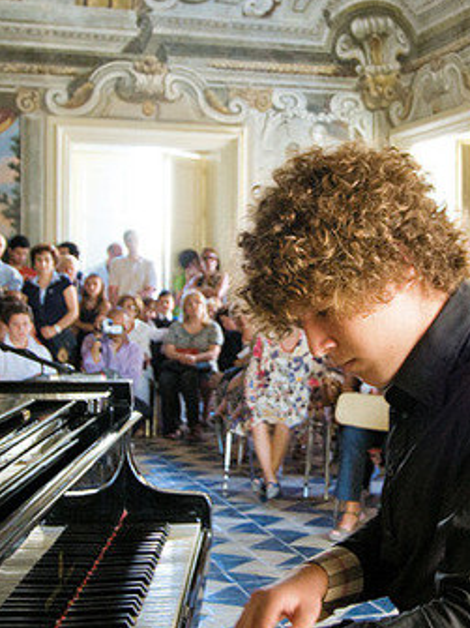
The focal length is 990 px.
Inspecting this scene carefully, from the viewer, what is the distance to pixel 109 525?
208cm

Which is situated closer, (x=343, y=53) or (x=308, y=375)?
(x=308, y=375)

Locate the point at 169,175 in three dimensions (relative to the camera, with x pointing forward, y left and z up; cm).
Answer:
(1259, 82, 172)

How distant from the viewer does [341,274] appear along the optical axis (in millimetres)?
1128

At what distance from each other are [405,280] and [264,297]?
0.17 m

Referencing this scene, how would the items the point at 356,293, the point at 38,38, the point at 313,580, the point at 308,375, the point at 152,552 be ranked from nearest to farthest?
the point at 356,293, the point at 313,580, the point at 152,552, the point at 308,375, the point at 38,38

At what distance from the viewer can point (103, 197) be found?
1295 centimetres

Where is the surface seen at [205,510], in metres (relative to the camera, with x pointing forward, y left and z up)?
(2.20, 0.07, -0.44)

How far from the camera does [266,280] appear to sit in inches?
46.7

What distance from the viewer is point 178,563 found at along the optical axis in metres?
1.88

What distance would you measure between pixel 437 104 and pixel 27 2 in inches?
187

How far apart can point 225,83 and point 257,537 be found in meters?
7.93

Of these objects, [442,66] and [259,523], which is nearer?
[259,523]

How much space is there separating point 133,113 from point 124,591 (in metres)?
10.4

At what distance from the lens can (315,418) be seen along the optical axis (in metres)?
6.40

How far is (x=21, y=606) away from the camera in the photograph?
57.6 inches

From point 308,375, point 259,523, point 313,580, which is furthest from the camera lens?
point 308,375

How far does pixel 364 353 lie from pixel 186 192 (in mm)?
11480

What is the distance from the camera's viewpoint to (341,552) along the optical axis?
4.81 ft

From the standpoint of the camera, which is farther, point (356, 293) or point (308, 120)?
point (308, 120)

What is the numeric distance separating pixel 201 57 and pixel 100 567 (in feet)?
34.9

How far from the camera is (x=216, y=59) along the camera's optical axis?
11906 millimetres

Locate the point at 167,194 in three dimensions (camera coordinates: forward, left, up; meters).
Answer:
(12.53, 0.84, 1.48)
